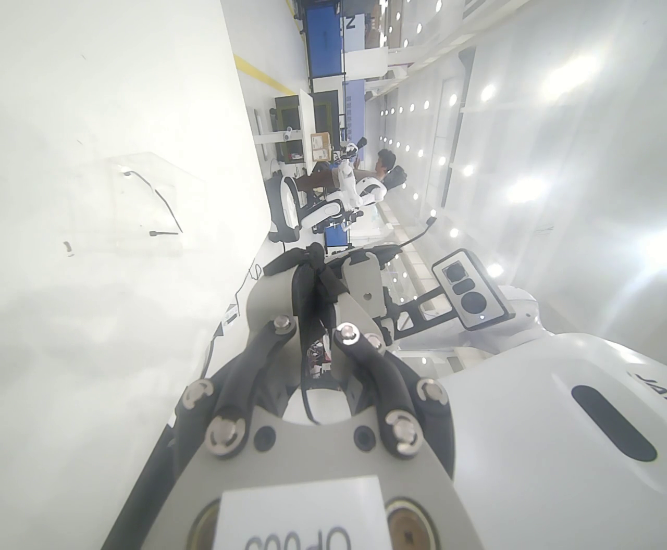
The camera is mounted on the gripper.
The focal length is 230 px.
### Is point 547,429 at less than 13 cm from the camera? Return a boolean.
False

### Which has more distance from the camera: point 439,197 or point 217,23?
Point 439,197

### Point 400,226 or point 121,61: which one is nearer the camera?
Point 121,61

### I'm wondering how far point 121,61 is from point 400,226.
670.3 cm

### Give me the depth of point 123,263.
23.1 cm

